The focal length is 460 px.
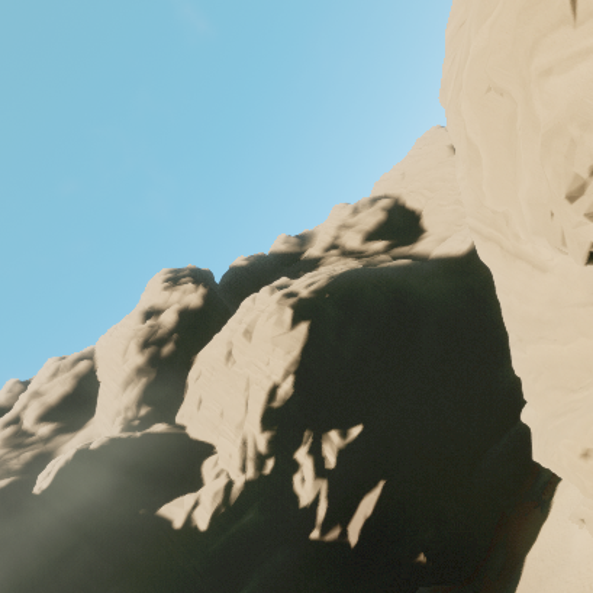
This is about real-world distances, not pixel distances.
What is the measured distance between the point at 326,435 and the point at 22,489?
43.9m

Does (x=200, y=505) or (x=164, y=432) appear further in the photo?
(x=164, y=432)

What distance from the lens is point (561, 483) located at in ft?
146

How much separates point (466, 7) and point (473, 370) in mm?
40429

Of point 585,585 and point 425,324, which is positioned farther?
point 425,324

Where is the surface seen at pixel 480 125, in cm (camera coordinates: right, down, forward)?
(847, -772, 2334)

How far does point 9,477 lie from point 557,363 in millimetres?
70495

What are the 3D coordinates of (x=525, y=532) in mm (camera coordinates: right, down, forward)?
(21830, 22866, 43388)

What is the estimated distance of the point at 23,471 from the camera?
64.6m

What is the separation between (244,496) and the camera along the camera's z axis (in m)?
49.6

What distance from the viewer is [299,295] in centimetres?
6120

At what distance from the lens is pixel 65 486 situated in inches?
2238

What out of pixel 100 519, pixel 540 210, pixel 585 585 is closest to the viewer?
pixel 540 210

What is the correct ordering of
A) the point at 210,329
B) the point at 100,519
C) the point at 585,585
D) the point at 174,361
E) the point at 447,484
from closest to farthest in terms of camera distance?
the point at 585,585, the point at 447,484, the point at 100,519, the point at 174,361, the point at 210,329

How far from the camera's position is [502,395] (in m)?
52.1

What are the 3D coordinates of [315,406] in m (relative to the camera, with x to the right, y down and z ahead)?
(2.00, 12.71, 51.27)

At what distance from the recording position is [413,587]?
38.7 meters

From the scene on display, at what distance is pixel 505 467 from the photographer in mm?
49955

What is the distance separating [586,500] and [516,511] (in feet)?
56.4

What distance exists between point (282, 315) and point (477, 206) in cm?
3455

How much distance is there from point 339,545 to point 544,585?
18.1m

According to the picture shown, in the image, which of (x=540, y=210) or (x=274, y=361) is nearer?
(x=540, y=210)

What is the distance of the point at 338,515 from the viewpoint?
46.2 metres
